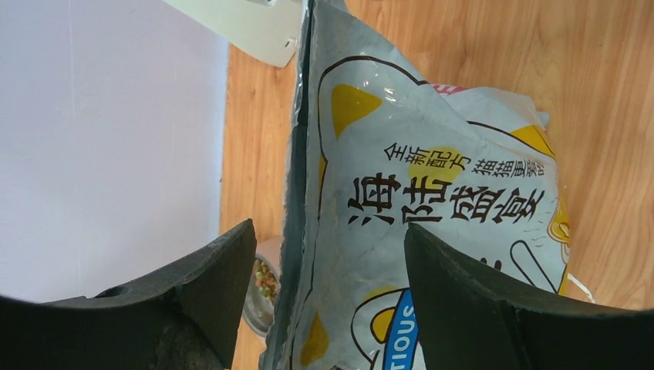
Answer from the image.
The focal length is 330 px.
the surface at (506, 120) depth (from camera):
18.3 cm
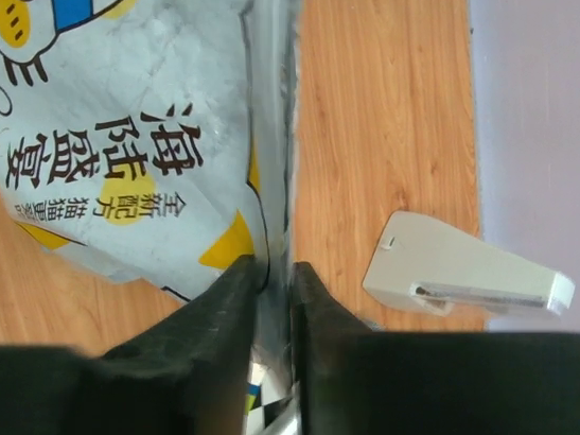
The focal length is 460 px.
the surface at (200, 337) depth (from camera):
8.6 cm
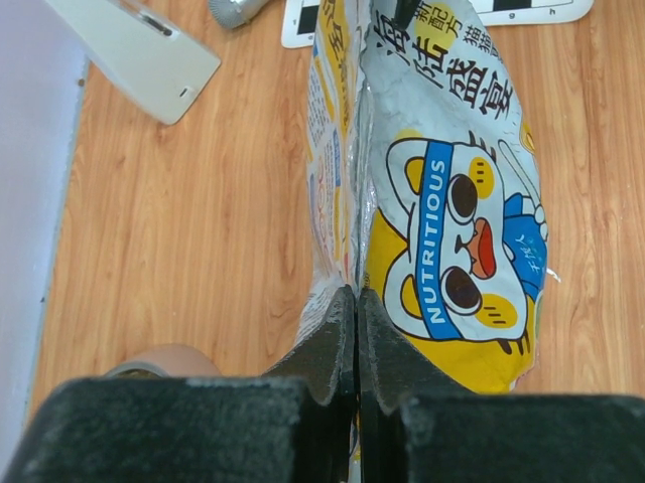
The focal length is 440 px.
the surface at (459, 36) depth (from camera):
22.9 cm
